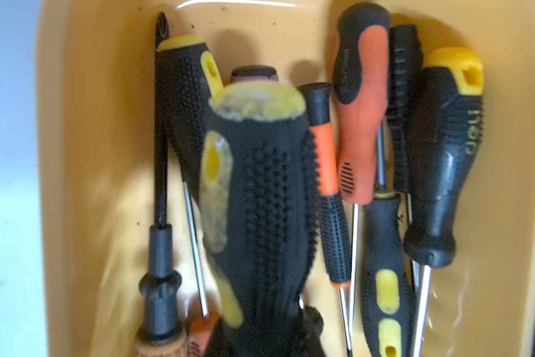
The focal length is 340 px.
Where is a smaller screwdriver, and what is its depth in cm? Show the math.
Location: (336, 245)
Opposite edges: (314, 82), (352, 345)
Apparent span = √((352 - 314)² + (345 - 82)²) = 266 px
Real span ≈ 13.0 cm
Distance from the camera = focal length × real span / apparent span = 340 × 13.0 / 266 = 16.6 cm
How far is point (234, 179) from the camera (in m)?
0.063
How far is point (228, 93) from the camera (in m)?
0.068
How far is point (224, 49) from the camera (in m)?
0.144
